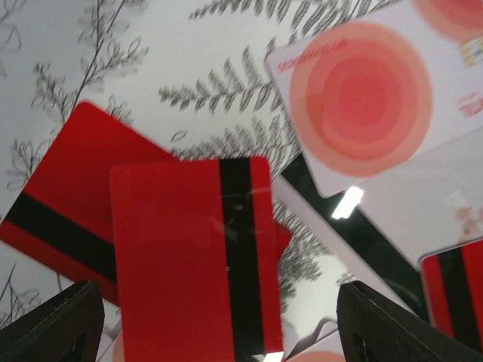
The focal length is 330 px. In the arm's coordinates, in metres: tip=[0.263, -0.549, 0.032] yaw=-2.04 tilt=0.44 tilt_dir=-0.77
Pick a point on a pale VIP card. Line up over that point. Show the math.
Pale VIP card: at (397, 81)
Where the gripper would land: (215, 280)
Error right in the image: about 0.068 m
Error up in the image: about 0.069 m
Image right, in the arm's axes = (cos(yaw), sin(yaw)) = (cos(-2.04), sin(-2.04)) = (-0.452, -0.892)
Image up, in the arm's axes = (-sin(yaw), cos(yaw)) = (0.892, -0.452)
Move = error right * image right + error up * image up = 0.068 * (-0.452, -0.892) + 0.069 * (0.892, -0.452) = (0.031, -0.092) m
Goal = tip + move = (0.263, -0.549) + (0.031, -0.092) = (0.294, -0.641) m
Length of the move = sqrt(0.031^2 + (-0.092)^2) = 0.097 m
Lined up before moving (within 0.02 m)? 0.097 >= 0.02, so no
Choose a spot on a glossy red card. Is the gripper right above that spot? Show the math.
Glossy red card: at (55, 226)
Where the gripper would land: (215, 280)
Error right in the image: about -0.052 m
Error up in the image: about 0.021 m
Image right, in the arm's axes = (cos(yaw), sin(yaw)) = (cos(-2.04), sin(-2.04)) = (-0.452, -0.892)
Image up, in the arm's axes = (-sin(yaw), cos(yaw)) = (0.892, -0.452)
Move = error right * image right + error up * image up = -0.052 * (-0.452, -0.892) + 0.021 * (0.892, -0.452) = (0.042, 0.037) m
Goal = tip + move = (0.263, -0.549) + (0.042, 0.037) = (0.305, -0.512) m
Length of the move = sqrt(0.042^2 + 0.037^2) = 0.056 m
Lined up (within 0.02 m)? 0.056 >= 0.02, so no
